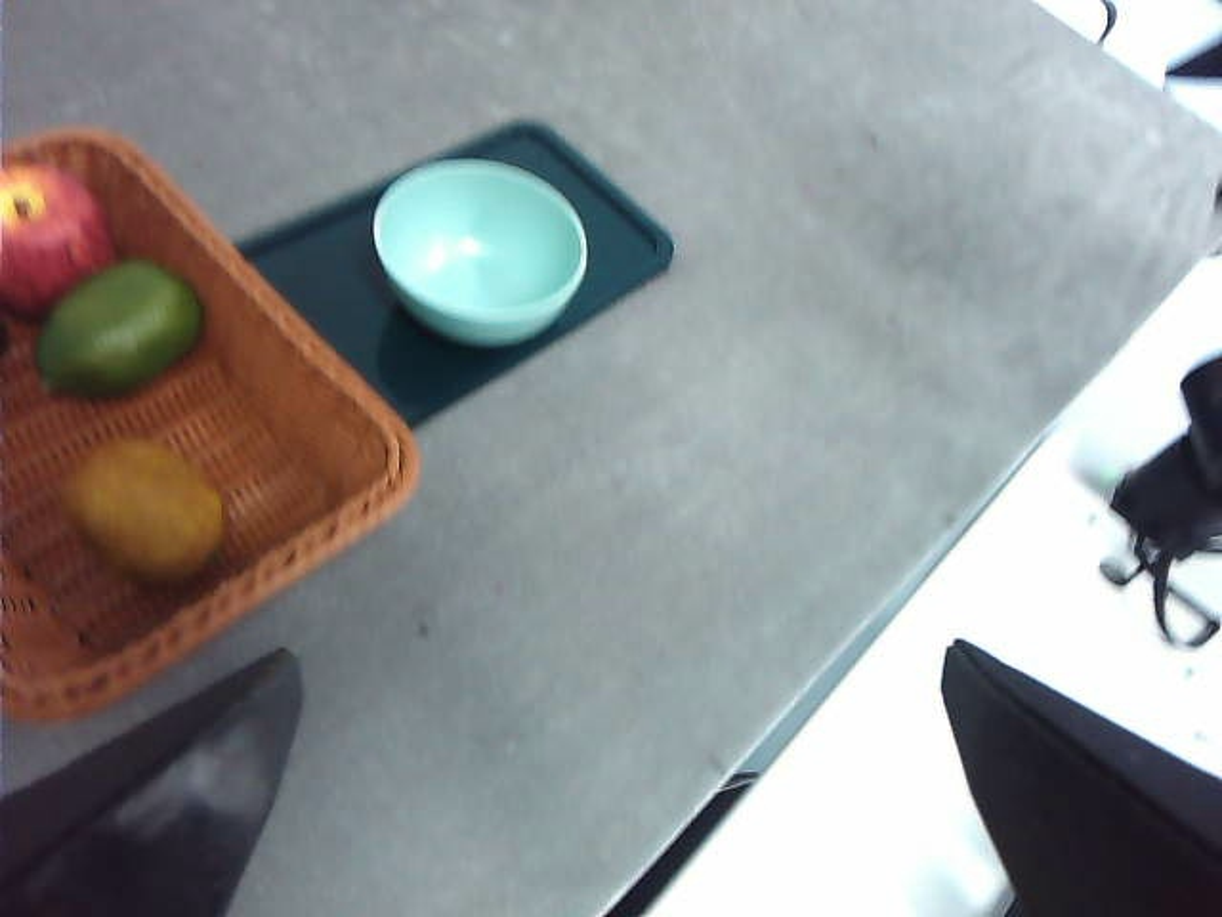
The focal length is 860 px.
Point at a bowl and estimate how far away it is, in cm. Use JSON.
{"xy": [478, 239], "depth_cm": 55.2}
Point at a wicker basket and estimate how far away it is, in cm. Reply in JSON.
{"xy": [308, 453], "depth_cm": 44.8}
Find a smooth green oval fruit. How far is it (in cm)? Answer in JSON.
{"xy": [125, 323], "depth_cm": 41.8}
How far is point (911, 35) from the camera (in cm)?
81.8
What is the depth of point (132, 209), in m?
0.47
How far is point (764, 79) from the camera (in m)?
0.73
